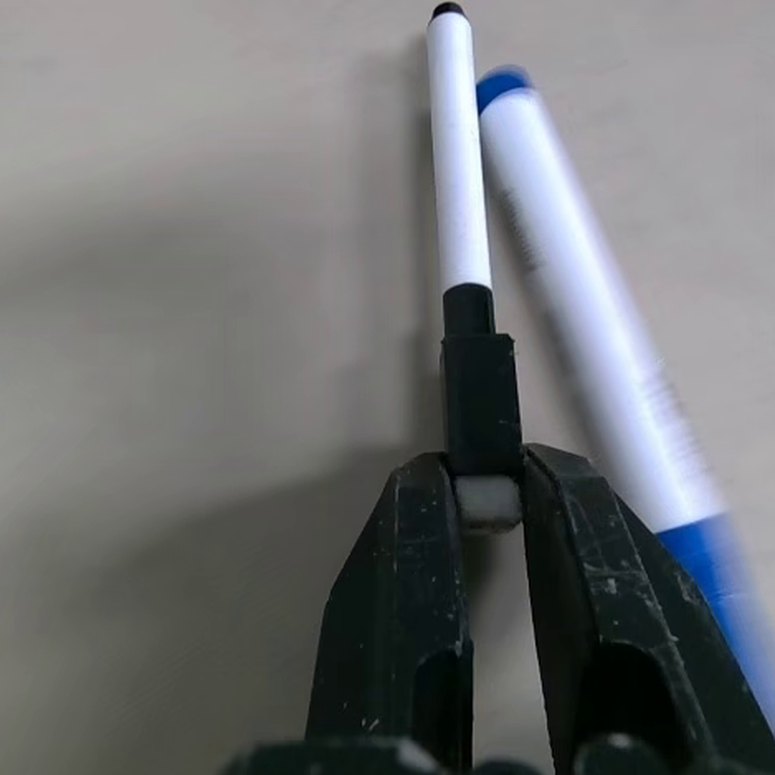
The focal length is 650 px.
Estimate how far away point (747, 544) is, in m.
0.104
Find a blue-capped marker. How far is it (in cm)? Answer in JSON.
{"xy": [600, 331], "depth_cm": 11.1}
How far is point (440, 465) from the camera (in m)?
0.094
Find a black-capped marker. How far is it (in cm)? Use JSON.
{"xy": [458, 166], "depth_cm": 11.5}
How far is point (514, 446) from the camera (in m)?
0.096
